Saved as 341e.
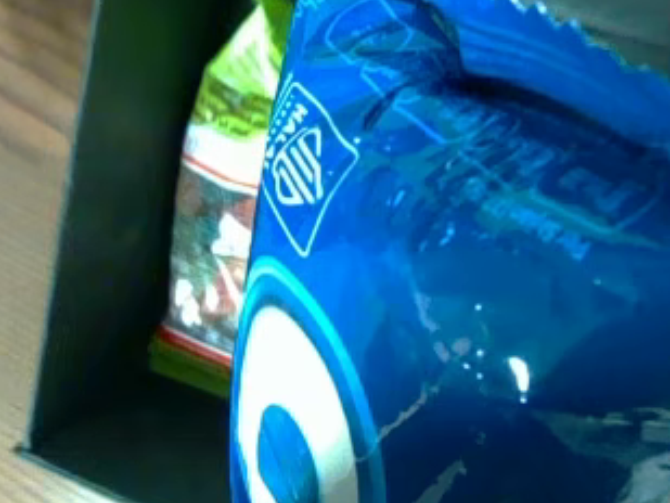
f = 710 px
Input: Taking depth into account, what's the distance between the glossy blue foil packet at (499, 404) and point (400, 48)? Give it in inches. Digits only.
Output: 1.5
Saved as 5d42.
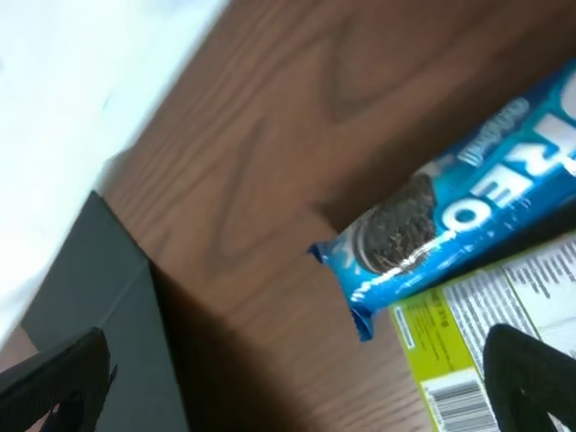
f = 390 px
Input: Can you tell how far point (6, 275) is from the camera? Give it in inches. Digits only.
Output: 14.3
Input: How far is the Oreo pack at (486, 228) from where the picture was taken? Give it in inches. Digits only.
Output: 6.1
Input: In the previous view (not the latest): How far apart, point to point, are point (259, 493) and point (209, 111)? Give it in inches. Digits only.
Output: 8.0
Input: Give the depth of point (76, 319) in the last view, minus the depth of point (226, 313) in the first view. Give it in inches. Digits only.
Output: 3.4
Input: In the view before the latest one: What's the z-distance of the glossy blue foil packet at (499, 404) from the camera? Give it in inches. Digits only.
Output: 2.1
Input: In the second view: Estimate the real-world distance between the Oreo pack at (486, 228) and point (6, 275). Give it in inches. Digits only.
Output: 16.0
